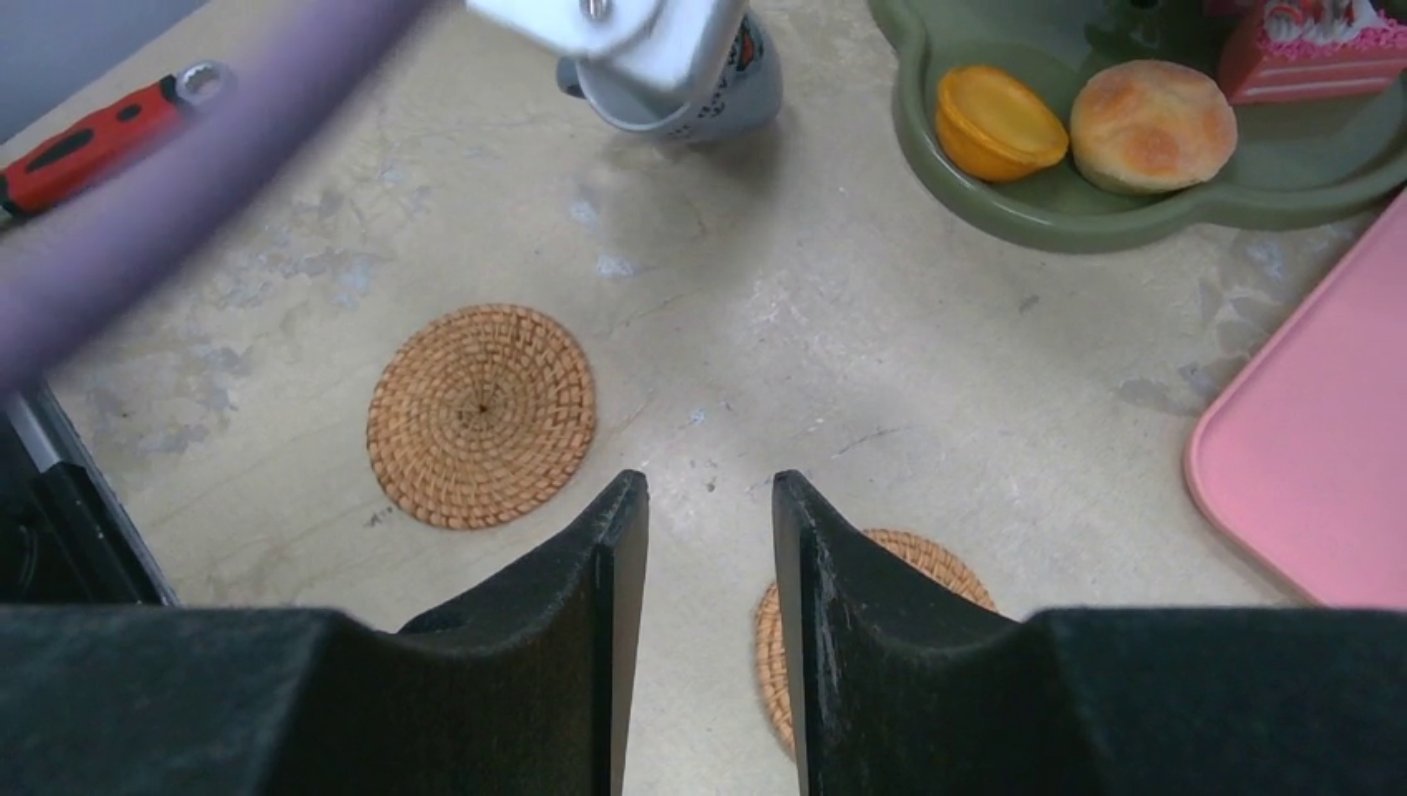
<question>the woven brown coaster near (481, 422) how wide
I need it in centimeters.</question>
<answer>10.8 cm.</answer>
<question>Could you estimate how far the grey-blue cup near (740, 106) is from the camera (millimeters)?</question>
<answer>307 mm.</answer>
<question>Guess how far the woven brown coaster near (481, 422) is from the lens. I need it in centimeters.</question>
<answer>32.6 cm.</answer>
